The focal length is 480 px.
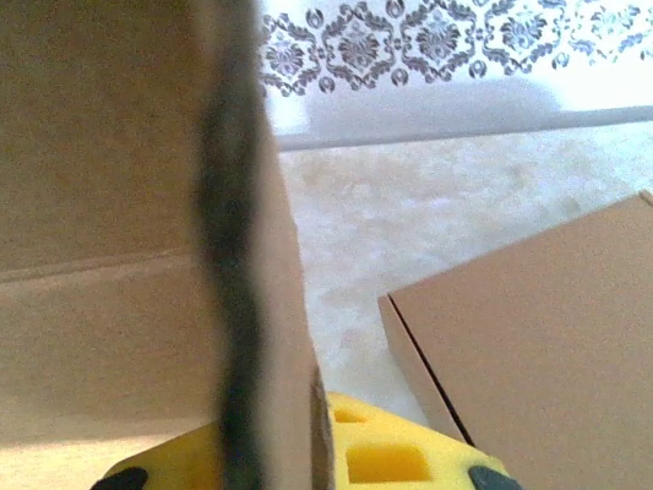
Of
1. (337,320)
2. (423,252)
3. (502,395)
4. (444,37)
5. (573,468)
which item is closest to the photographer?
(573,468)

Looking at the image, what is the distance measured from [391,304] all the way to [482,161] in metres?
0.180

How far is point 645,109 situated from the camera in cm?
37.8

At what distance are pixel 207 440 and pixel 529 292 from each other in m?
0.196

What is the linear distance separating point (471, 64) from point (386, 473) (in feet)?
1.182

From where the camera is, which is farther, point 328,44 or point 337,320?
point 328,44

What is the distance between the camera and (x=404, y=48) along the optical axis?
368 millimetres

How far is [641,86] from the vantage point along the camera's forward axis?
14.62 inches

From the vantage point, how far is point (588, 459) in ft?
0.598

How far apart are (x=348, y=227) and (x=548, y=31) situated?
201mm

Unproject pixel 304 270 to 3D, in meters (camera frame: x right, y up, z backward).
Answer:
(-0.015, -0.017, -0.328)

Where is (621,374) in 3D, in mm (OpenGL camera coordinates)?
(119, -52, -200)

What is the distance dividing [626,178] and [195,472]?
1.166 ft

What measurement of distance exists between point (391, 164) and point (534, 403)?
226mm

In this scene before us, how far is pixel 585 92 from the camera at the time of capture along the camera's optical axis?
379 mm

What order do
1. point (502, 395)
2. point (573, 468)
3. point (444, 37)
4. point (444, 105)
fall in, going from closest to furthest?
1. point (573, 468)
2. point (502, 395)
3. point (444, 37)
4. point (444, 105)

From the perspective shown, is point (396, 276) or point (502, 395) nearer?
point (502, 395)

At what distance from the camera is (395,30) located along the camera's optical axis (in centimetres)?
35.8

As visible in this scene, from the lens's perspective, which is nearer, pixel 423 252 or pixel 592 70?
pixel 423 252

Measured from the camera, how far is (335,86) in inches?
15.63

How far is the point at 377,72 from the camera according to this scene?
1.260 ft

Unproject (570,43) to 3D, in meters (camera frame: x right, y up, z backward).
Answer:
(0.176, 0.146, -0.352)

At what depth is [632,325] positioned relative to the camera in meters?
0.212
